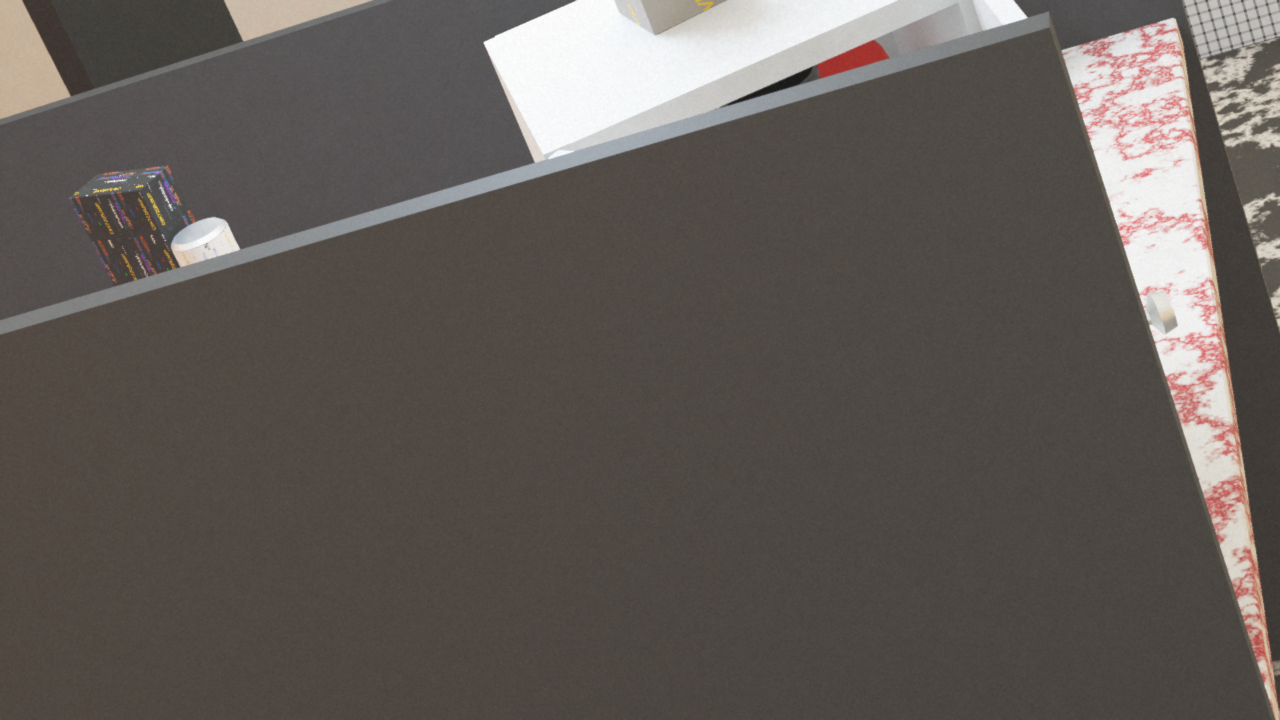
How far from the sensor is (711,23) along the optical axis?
170.9 cm

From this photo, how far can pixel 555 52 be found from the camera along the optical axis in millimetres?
1771

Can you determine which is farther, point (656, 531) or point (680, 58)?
point (680, 58)

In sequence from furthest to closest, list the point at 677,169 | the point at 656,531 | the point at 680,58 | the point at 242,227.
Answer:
the point at 242,227 > the point at 680,58 > the point at 656,531 > the point at 677,169

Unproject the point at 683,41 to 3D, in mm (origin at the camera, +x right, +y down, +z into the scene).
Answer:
(28, -205, 1700)

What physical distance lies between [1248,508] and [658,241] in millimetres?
646

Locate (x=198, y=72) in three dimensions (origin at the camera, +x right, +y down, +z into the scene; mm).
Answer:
(-449, -292, 2689)

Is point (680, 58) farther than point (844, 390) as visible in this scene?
Yes

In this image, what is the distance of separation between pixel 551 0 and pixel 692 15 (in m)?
0.89

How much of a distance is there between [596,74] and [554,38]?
0.10 m

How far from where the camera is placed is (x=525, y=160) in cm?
269.4

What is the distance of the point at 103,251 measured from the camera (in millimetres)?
2369

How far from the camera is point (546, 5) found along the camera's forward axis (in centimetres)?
260.6

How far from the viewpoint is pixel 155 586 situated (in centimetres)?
151.1

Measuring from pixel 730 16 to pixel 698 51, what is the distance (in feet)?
0.16

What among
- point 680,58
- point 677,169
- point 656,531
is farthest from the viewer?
point 680,58

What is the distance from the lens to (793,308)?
1.37m

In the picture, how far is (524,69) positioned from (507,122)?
36.05 inches

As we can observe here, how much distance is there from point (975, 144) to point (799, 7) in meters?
0.39

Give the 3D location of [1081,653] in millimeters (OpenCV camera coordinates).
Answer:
(243, 162, 1457)

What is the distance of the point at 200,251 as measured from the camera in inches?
90.19

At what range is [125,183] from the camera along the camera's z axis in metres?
2.33

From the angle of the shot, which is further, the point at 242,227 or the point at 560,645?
the point at 242,227
